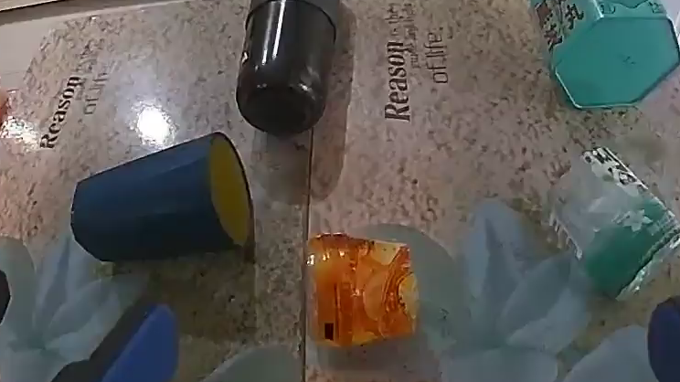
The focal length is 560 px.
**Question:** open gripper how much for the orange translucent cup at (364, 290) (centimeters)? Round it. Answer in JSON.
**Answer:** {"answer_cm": 6}

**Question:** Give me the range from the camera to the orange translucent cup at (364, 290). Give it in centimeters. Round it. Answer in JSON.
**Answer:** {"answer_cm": 28}

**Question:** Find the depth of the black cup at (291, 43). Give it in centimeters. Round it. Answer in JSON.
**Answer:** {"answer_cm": 39}

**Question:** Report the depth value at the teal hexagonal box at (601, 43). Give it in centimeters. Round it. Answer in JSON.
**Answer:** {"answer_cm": 37}

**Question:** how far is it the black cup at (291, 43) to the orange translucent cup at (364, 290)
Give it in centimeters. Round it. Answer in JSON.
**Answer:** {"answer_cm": 19}

